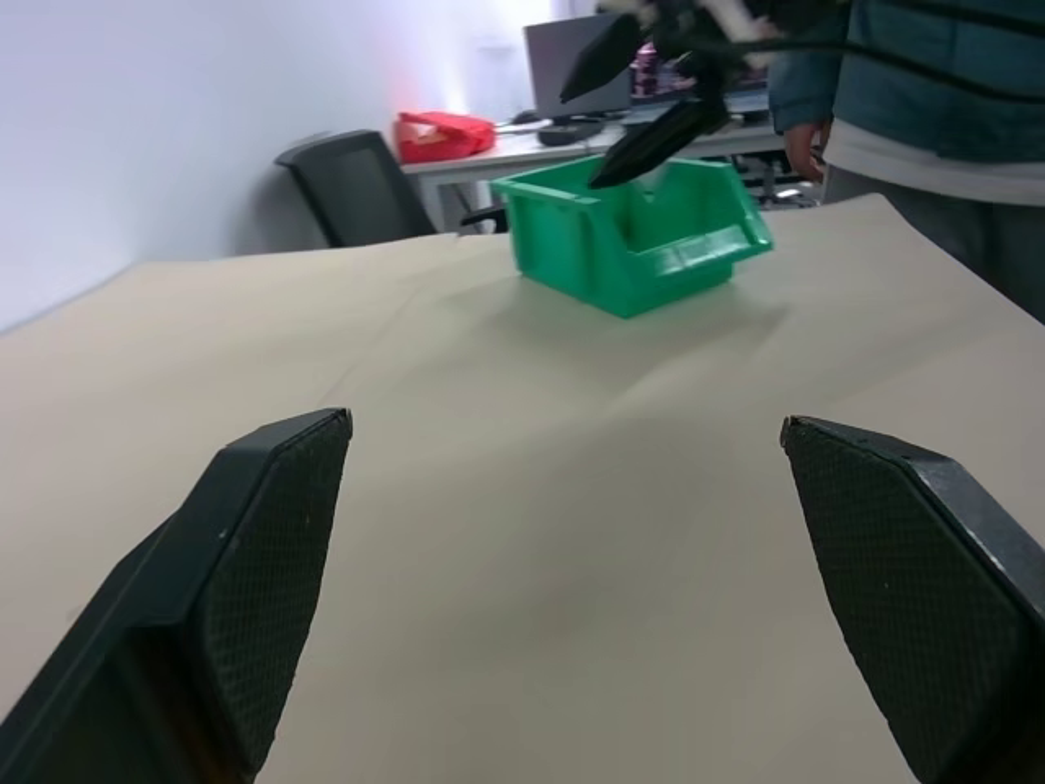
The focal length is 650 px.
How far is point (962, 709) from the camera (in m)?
0.062
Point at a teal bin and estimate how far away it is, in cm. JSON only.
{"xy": [655, 265], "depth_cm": 43.6}
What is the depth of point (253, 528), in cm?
6.6
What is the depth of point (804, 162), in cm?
91.9
